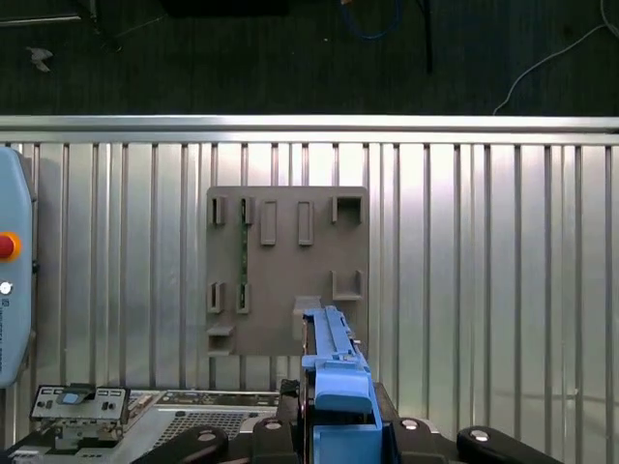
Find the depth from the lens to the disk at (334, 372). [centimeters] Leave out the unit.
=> 12.6
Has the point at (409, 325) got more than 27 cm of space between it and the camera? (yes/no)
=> Yes
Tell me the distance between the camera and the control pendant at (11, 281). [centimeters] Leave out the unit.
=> 45.6
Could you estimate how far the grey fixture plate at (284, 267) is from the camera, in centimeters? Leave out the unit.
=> 48.6
